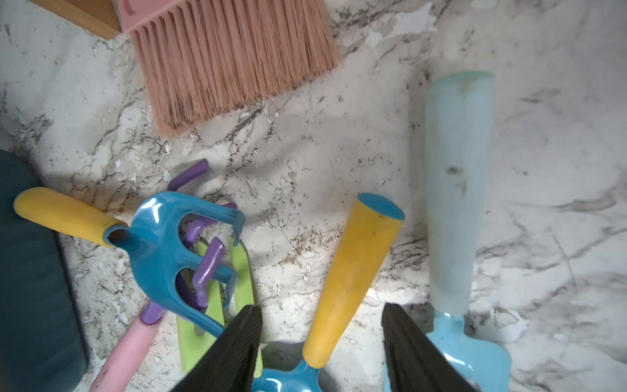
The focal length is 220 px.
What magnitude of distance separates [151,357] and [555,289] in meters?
0.292

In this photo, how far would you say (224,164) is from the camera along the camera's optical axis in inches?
5.69

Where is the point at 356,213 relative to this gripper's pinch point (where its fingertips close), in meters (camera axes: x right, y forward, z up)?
(0.020, 0.013, 0.042)

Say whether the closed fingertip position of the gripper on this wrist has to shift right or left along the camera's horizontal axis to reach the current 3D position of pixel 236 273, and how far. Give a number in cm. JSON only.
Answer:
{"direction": "left", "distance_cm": 5.2}

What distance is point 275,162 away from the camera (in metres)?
0.135

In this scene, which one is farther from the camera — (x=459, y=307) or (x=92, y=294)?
(x=92, y=294)

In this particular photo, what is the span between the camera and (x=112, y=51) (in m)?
0.153

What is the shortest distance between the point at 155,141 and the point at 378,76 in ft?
0.506

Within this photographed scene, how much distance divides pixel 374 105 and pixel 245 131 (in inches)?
3.07

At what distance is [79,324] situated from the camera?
0.212 metres

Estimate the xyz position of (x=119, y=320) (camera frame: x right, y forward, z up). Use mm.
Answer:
(-176, 197, -105)

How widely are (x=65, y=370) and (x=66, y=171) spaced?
164 millimetres

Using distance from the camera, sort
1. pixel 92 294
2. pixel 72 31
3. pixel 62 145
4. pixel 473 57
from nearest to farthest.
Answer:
pixel 473 57 → pixel 72 31 → pixel 62 145 → pixel 92 294

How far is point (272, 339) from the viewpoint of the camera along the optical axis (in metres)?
0.158

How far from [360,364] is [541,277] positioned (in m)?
0.111

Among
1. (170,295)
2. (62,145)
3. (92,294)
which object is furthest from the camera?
(92,294)

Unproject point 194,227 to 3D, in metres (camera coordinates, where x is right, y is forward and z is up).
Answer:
(-0.072, 0.131, -0.018)

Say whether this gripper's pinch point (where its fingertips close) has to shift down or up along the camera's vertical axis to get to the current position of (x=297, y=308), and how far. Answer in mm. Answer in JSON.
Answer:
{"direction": "down", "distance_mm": 21}

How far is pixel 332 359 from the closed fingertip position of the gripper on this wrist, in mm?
76

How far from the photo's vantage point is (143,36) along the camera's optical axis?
135 mm

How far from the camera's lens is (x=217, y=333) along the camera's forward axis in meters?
0.129

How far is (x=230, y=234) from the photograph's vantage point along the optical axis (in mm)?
152

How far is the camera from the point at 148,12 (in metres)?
0.131

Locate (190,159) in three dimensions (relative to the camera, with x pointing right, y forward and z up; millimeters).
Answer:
(-86, 151, 22)

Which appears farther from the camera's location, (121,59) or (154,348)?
(154,348)

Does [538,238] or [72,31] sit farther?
[72,31]

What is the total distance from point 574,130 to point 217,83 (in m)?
0.176
